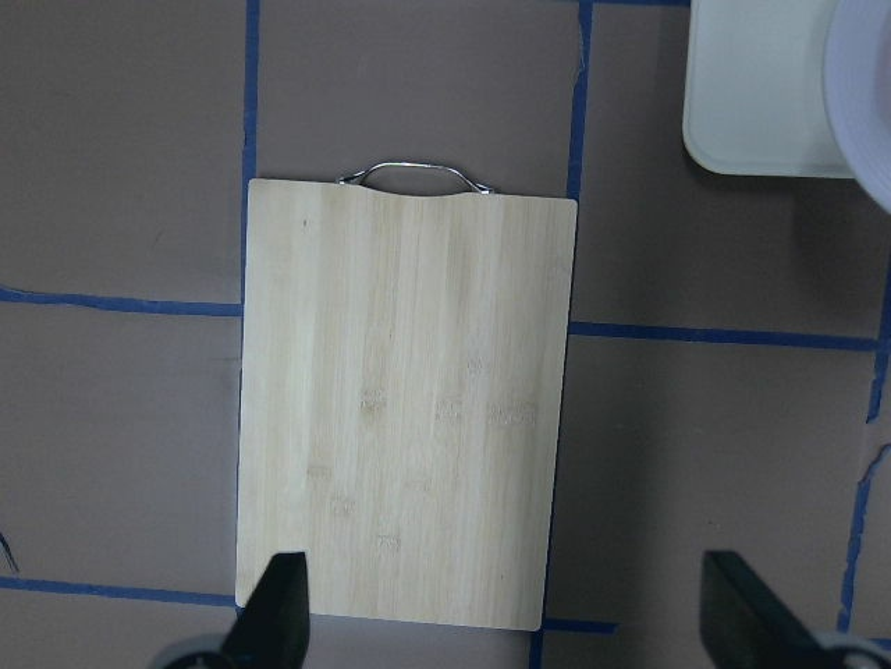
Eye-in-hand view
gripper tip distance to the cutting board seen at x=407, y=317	33.6 cm
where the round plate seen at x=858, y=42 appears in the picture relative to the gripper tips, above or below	above
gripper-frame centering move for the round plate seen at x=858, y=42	right 22.3 cm and up 20.3 cm
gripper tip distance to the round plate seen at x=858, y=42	38.5 cm
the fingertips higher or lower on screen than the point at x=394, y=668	higher
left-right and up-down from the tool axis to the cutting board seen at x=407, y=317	left 4.7 cm and up 3.5 cm
